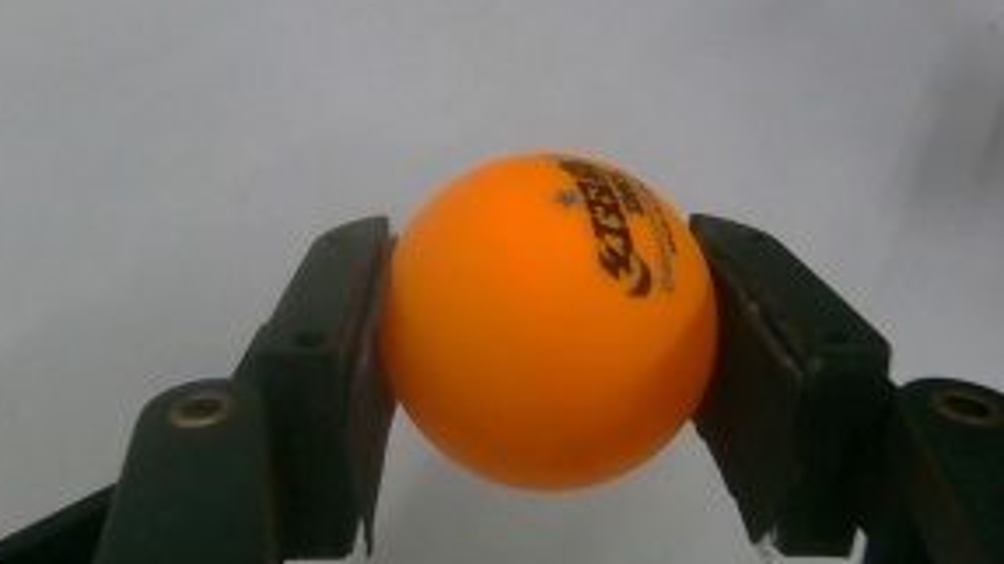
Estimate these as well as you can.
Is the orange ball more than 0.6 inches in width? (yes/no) Yes
